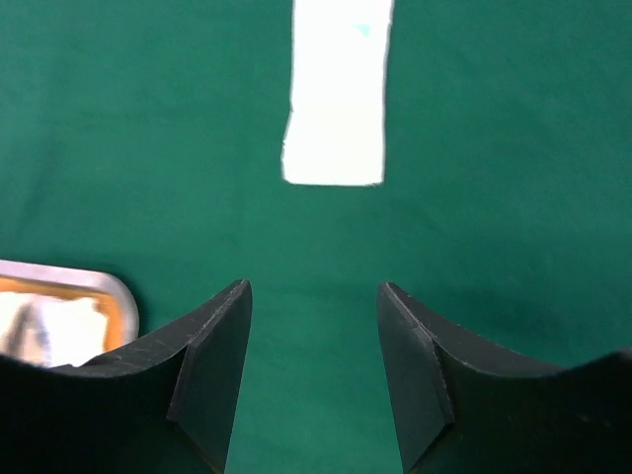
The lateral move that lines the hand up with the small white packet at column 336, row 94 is 0.017 metres right.
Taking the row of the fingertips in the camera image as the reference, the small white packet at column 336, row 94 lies above it.
